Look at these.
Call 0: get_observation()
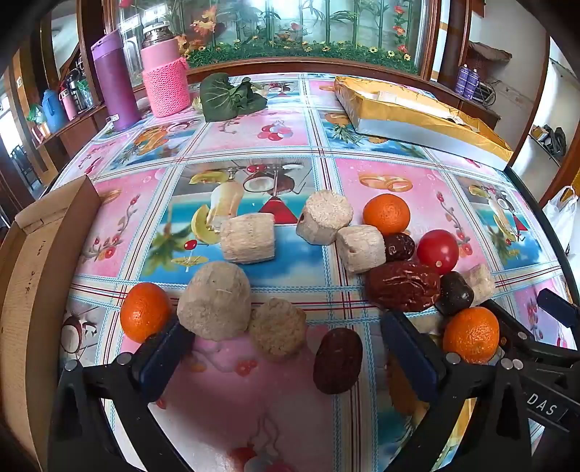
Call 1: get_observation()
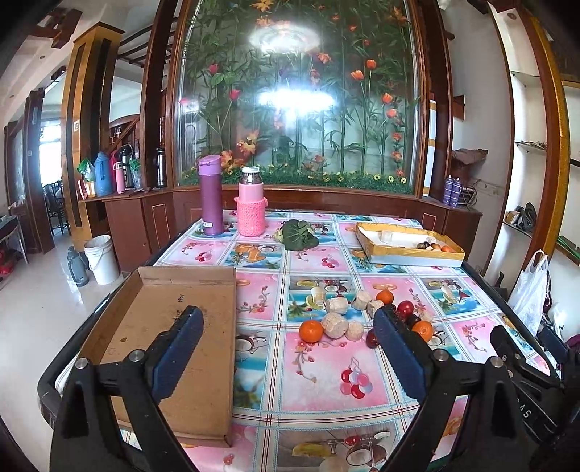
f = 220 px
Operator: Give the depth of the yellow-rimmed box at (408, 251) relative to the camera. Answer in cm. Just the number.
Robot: 46.5
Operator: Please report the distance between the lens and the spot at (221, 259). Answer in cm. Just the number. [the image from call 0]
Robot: 13.4
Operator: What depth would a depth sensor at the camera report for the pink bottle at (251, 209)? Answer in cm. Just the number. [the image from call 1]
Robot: 57.8
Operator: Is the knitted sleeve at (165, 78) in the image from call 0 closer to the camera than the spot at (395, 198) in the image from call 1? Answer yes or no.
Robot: yes
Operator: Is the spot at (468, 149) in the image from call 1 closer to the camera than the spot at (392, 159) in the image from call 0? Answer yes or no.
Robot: no
